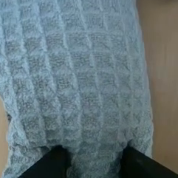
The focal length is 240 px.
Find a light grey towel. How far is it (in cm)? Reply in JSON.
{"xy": [69, 72], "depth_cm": 9.1}
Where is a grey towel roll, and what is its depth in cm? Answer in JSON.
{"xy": [91, 156], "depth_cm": 9.4}
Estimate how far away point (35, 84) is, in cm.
9.2
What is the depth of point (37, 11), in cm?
9.2
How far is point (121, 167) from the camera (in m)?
0.10
